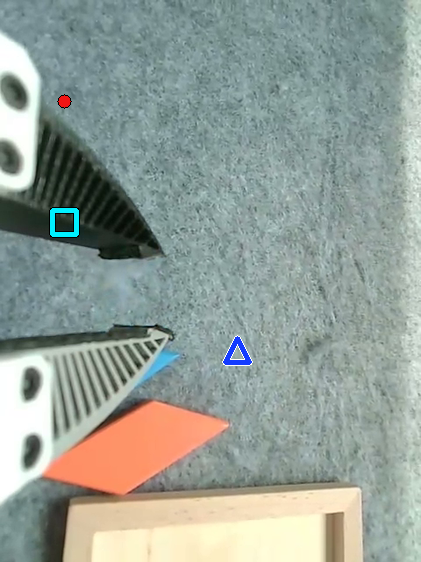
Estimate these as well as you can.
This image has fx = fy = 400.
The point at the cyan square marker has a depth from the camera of 3.6 inches.
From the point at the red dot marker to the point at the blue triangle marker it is 5.2 inches.
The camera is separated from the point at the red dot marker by 6.9 inches.
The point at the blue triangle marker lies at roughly 6.9 inches from the camera.
